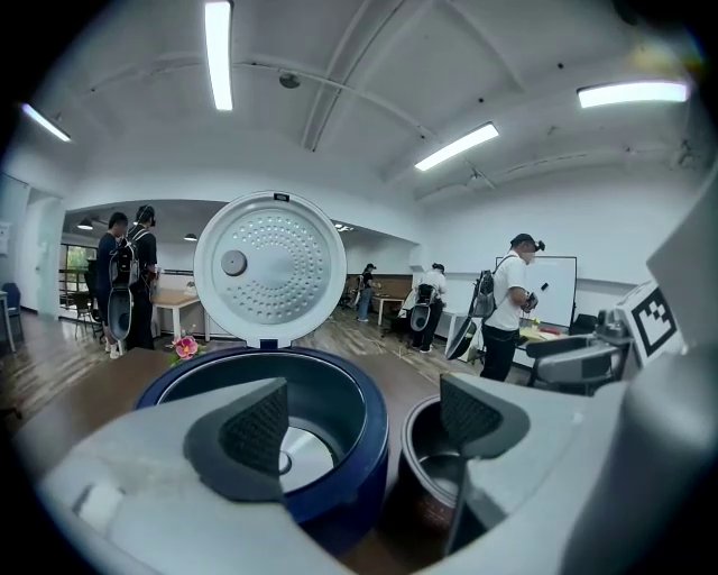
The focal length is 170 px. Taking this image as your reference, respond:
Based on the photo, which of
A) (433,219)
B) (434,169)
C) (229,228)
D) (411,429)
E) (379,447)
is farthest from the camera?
(433,219)

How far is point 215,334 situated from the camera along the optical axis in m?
2.091

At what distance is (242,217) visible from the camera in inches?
9.54

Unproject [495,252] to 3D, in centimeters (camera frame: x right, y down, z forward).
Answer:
(217.3, -69.4, 237.5)

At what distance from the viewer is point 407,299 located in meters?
3.592

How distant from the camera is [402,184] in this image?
323.3 cm

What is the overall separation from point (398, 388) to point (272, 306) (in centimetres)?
46.4

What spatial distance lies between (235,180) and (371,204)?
7.994 feet

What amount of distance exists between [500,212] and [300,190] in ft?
11.114

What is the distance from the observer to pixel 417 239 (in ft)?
11.860

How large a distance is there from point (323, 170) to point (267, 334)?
10.831 feet

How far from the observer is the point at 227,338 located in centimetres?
217.8

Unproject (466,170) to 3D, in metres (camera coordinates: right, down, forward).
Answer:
(1.733, -2.113, 2.263)

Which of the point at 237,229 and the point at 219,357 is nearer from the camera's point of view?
the point at 219,357

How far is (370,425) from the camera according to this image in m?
0.131

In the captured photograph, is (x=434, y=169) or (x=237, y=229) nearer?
(x=237, y=229)

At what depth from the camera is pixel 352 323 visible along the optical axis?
420.0 cm
